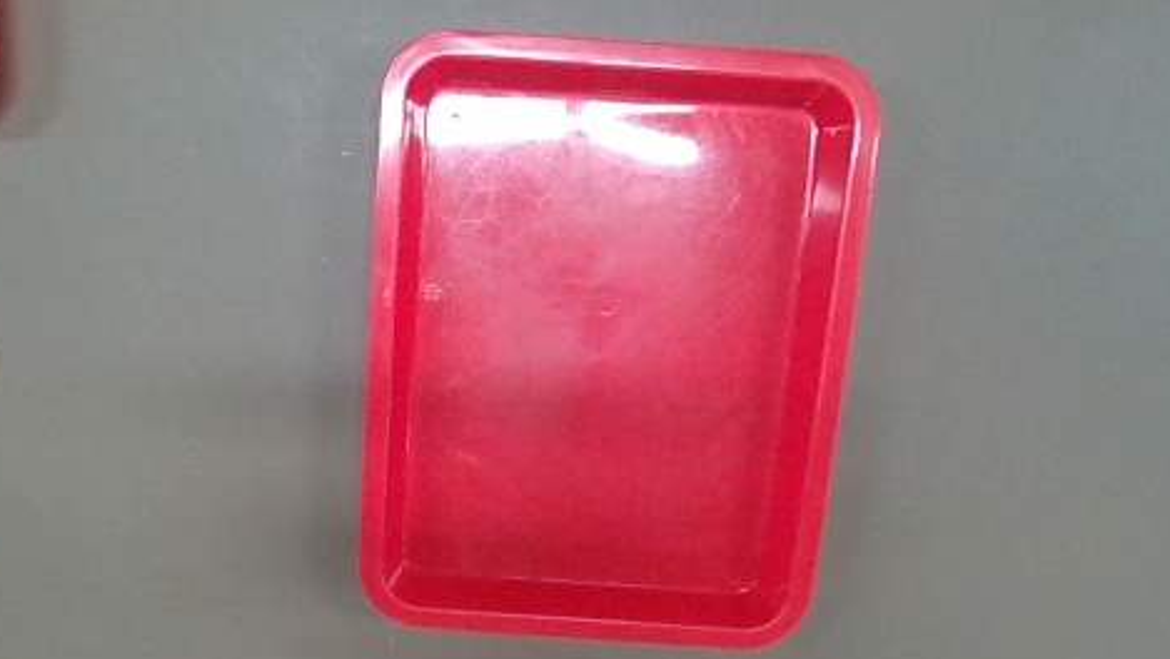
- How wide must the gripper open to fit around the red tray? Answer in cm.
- I'd estimate 26.5cm.
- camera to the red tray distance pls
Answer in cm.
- The camera is 55.9cm from the red tray.
